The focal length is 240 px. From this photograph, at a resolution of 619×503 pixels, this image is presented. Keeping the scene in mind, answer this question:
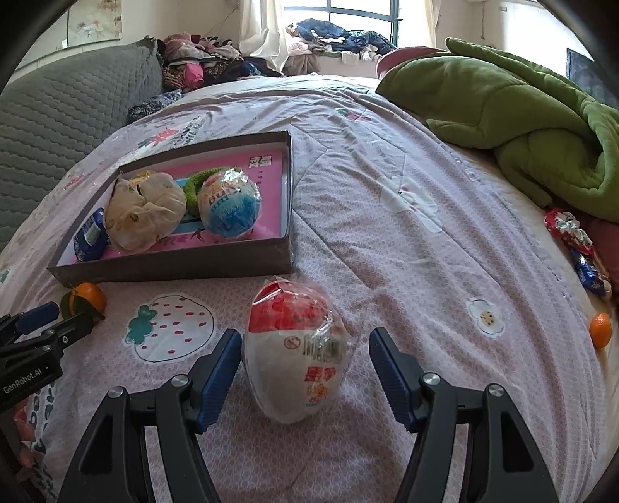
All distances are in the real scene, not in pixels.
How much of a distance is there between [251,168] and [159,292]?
189 millimetres

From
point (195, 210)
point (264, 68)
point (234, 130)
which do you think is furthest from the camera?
point (264, 68)

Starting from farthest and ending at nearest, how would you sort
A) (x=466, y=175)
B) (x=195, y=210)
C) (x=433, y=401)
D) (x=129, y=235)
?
(x=466, y=175)
(x=195, y=210)
(x=129, y=235)
(x=433, y=401)

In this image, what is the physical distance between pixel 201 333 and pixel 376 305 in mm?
115

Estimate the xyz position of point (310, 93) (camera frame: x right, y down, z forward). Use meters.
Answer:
(0.009, -0.517, 0.556)

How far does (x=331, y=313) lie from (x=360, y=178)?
0.20m

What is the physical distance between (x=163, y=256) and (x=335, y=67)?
2734mm

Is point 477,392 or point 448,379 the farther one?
point 448,379

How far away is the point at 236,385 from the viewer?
0.381 feet

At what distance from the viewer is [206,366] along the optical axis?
0.269ft

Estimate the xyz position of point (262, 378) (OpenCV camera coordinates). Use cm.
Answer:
(-1.8, 4.5, 9.0)

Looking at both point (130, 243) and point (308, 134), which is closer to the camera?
point (130, 243)

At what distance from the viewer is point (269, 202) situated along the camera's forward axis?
0.22 metres

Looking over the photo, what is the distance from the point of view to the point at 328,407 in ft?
0.36

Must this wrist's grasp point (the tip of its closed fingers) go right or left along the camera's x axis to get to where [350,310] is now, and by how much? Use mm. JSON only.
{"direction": "right", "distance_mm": 26}

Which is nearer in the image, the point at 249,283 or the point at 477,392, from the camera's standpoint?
the point at 477,392

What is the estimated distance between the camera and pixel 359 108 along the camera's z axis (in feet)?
1.50

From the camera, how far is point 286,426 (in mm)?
105

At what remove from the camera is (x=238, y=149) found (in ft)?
0.98

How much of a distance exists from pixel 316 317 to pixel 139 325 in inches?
5.35

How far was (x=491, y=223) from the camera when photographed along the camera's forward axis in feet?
0.65

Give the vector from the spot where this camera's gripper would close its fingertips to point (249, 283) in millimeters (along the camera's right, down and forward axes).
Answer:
(-43, -27, 40)

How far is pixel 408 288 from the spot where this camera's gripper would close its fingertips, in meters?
0.08

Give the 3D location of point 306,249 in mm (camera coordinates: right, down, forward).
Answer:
(0, -17, 188)

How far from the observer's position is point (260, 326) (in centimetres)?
9.8

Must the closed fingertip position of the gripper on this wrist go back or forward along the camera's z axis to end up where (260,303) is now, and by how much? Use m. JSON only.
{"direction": "back", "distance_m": 0.023}

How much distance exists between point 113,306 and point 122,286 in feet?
0.07
